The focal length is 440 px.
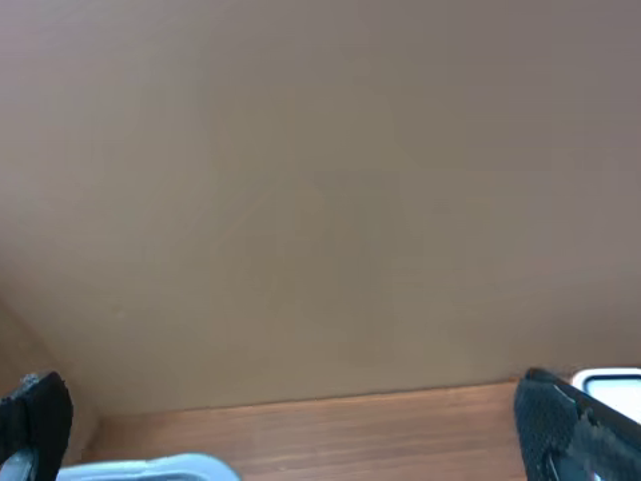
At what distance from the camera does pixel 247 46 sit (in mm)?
393

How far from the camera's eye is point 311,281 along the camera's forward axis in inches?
21.72

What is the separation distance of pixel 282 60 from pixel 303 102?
0.140 ft

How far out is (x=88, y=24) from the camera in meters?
0.388

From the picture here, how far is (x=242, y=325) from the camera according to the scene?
60.5cm

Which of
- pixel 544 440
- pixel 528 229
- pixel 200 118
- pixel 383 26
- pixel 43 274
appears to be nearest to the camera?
pixel 544 440

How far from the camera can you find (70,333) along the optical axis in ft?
2.095

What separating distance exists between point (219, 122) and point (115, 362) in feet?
1.491

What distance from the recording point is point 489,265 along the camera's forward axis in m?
0.525

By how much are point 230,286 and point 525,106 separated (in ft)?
1.282

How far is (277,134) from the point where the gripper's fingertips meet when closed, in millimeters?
374

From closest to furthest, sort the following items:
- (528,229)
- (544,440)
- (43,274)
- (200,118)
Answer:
(544,440) < (200,118) < (528,229) < (43,274)

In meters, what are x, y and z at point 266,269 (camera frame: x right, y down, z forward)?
(-0.069, 0.036, 0.544)

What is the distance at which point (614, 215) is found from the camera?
479 mm

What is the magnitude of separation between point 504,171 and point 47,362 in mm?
726

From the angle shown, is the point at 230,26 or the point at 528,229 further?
the point at 528,229

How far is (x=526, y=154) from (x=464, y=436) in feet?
1.245

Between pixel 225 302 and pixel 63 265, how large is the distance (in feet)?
0.728

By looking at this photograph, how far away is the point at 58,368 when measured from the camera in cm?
68.9

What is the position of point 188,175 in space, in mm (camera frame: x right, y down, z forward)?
(-146, -71, 472)

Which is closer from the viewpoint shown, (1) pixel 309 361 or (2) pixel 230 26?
(2) pixel 230 26

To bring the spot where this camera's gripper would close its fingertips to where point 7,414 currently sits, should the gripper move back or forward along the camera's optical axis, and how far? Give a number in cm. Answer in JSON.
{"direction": "back", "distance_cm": 2.4}

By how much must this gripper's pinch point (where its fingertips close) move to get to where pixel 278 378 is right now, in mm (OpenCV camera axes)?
(-60, 181, 575)

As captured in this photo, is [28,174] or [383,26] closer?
[383,26]

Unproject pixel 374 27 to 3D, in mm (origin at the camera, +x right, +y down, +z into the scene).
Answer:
(47, -186, 380)

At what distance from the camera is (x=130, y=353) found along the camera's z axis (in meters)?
0.657

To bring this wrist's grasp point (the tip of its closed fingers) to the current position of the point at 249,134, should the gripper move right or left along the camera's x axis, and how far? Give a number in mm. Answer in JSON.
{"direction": "left", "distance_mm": 67}
